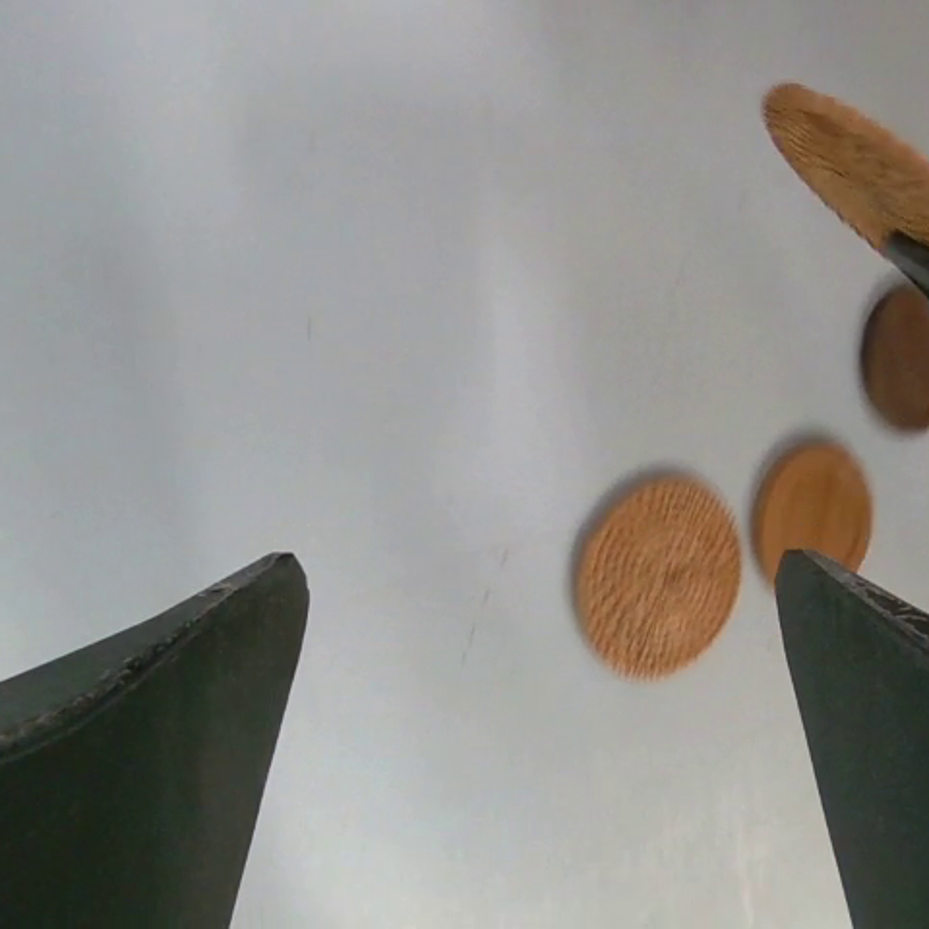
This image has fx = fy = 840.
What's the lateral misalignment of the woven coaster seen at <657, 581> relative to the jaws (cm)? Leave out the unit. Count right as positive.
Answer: +5.6
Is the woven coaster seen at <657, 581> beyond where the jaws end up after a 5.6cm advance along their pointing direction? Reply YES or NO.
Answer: YES
